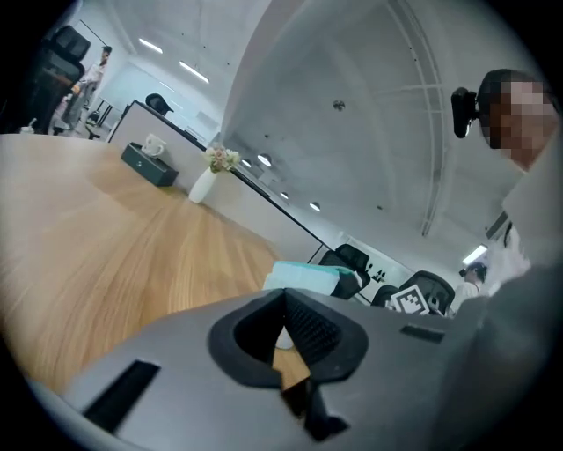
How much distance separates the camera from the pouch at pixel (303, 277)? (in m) 0.223 meters
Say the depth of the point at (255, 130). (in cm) 440.2 centimeters
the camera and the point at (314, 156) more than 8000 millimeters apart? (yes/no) no
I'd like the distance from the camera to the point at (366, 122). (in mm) 2060 millimeters
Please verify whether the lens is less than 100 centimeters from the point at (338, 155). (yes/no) no
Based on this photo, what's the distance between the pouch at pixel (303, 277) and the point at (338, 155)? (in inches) 160.6 inches
